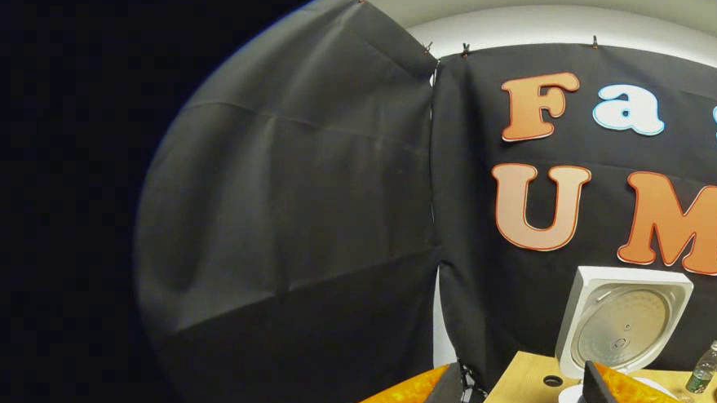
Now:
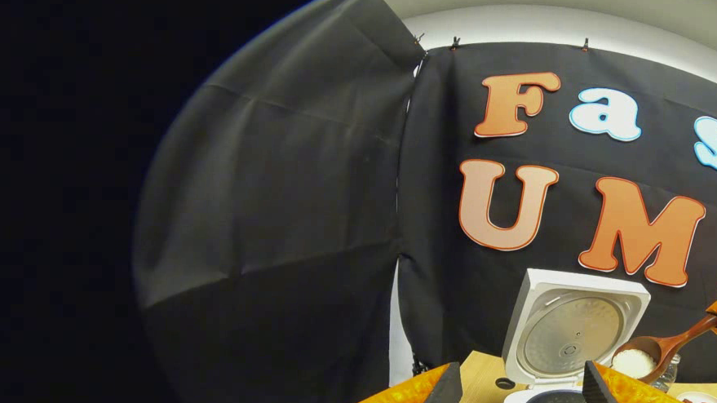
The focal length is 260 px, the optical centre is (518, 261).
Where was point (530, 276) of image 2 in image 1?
[582, 273]
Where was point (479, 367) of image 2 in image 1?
[526, 367]
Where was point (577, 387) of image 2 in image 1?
hidden
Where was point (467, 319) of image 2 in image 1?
[510, 321]
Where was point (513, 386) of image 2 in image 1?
[561, 383]
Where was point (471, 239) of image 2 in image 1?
[510, 242]
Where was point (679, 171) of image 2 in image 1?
[705, 161]
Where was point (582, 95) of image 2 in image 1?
[601, 93]
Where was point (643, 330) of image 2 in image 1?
[687, 319]
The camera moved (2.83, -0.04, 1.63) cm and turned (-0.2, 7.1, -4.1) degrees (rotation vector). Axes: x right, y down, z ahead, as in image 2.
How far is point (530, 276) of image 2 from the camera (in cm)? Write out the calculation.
Same point in image 1: (582, 273)
Lens distortion: small
Without the rotation = (582, 273) rotated by (0.2, -7.1, 4.1) degrees = (548, 275)
Shift in x = 548 - 530 = 18 px
Pixels from centre = 548 - 518 = 30 px
Depth = (focal length * move right - pixels from centre * move ahead) / shift = (260 * 2.83 - 30 * 1.63) / 18 = (735.8 - 48.9) / 18 = 686.9 / 18 = 38.2 cm
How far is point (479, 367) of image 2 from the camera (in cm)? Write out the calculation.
Same point in image 1: (526, 367)
Lens distortion: too large to triangulate
Depth ~ 76.1 cm
